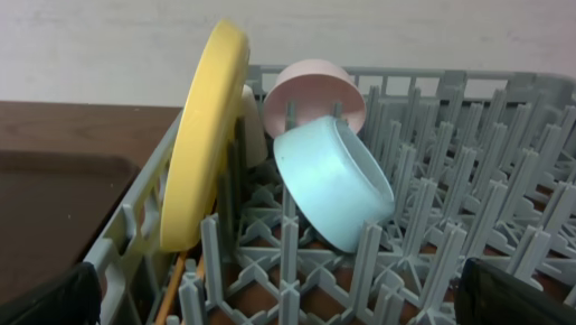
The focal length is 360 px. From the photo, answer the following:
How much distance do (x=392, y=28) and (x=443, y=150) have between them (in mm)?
248

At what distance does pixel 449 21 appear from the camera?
1.773 feet

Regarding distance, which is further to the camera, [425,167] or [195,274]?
[425,167]

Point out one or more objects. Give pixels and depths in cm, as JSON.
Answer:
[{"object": "plate", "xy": [202, 128], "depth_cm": 20.6}]

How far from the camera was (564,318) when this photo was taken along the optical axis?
6.9 centimetres

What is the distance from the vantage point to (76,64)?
1.917ft

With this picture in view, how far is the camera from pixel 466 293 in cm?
9.3

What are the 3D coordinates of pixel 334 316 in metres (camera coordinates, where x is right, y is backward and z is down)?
(0.033, -0.261, 0.110)

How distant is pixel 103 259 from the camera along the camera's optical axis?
0.629ft

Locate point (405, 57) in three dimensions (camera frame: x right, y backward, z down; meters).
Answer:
(0.181, -0.567, -0.162)

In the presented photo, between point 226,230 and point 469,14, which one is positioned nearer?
point 226,230

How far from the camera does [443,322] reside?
0.886 feet

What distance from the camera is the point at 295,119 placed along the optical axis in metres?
0.431

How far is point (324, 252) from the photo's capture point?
31.9 centimetres

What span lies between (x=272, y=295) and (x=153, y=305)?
0.090 metres

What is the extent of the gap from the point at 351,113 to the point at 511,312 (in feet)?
1.169

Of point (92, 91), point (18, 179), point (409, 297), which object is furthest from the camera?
point (92, 91)

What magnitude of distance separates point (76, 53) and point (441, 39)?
57.7 cm
